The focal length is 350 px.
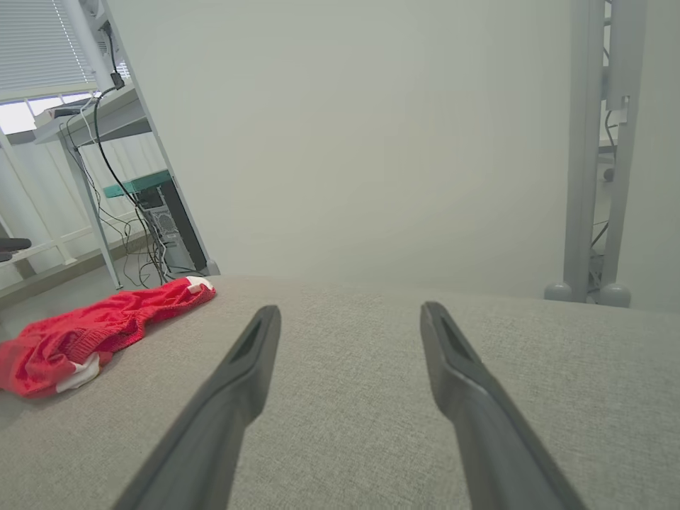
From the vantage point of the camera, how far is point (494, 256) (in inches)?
22.30

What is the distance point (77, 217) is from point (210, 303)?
171.5 centimetres

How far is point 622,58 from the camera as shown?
15.53 inches

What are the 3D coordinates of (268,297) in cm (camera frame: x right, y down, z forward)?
(-9.3, 5.5, 45.0)

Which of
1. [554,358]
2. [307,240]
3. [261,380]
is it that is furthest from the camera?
[307,240]

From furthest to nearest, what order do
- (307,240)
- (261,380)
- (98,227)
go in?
(98,227)
(307,240)
(261,380)

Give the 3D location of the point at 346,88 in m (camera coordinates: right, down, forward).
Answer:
(0.010, -0.282, 0.578)

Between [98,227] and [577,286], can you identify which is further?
[98,227]

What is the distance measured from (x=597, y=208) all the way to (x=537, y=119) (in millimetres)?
149

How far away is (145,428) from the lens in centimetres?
26.1

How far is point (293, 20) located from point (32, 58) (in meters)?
1.78

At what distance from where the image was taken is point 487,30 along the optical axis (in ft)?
1.49

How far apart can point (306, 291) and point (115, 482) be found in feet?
0.89

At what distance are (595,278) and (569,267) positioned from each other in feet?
0.12

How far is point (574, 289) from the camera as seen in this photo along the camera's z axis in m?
0.52

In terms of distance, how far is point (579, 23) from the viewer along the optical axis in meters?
0.40

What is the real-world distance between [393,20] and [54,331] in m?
0.58

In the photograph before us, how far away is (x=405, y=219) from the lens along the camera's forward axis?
627 mm

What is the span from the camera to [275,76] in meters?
0.63

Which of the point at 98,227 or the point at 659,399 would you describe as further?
the point at 98,227

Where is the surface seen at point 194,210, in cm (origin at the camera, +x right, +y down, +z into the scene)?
(-38.0, -11.6, 90.3)

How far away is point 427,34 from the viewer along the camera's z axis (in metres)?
0.49

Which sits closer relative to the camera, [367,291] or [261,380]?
[261,380]
